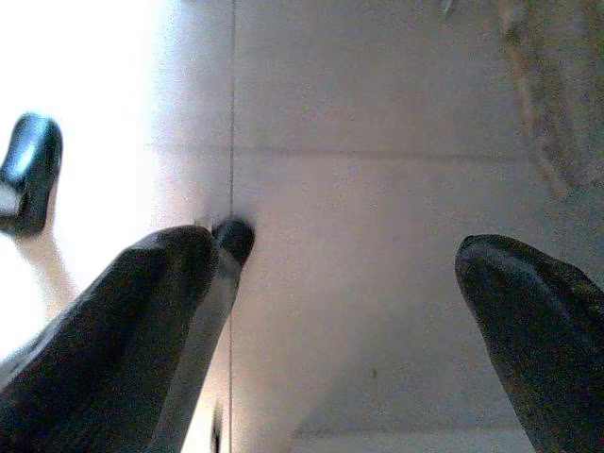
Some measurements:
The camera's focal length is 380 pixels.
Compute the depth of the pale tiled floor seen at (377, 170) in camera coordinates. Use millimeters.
623 mm

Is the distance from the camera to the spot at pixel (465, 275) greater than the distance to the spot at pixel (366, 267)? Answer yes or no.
no

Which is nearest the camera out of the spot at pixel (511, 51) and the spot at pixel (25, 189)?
the spot at pixel (25, 189)

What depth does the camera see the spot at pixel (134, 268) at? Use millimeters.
72 mm

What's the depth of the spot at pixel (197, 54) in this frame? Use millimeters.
592 mm

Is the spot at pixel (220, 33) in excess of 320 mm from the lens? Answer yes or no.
yes

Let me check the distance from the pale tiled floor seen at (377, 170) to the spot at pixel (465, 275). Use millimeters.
542 mm

